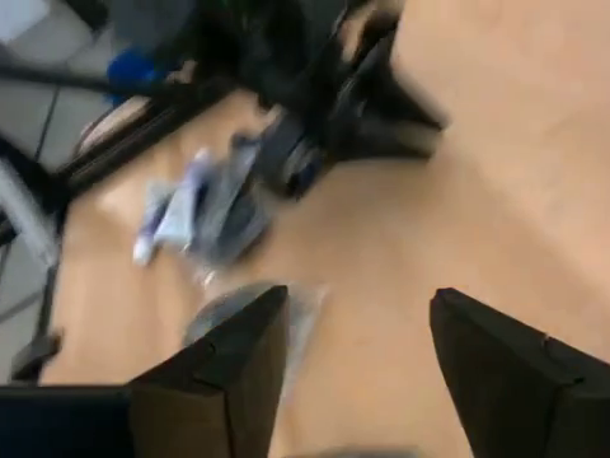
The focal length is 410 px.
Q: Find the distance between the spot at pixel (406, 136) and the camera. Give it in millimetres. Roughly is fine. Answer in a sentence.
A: It's roughly 283 millimetres from the lens.
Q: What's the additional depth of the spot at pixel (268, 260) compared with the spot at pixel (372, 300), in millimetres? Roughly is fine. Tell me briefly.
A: Roughly 63 millimetres farther from the camera.
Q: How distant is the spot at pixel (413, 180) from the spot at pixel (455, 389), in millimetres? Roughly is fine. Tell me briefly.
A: approx 236 millimetres
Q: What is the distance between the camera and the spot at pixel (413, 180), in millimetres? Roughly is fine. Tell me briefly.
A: Roughly 310 millimetres from the viewpoint.
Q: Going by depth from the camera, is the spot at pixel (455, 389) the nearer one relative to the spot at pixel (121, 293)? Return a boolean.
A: True
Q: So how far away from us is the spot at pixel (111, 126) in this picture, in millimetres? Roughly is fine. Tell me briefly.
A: 585 millimetres, roughly.
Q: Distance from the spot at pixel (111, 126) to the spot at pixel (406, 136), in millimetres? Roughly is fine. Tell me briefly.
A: Roughly 462 millimetres.
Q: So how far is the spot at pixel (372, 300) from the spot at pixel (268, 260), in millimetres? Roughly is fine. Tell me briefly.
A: Close to 99 millimetres.
